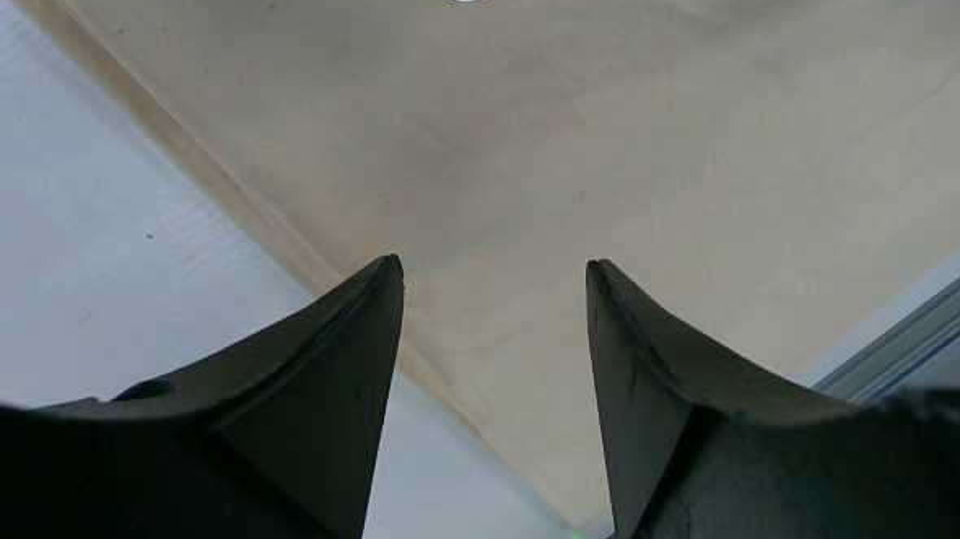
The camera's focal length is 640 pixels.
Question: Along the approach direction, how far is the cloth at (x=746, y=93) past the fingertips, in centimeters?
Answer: Approximately 13.6 cm.

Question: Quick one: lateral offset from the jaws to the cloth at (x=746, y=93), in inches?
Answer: My estimate is 4.1 in right.

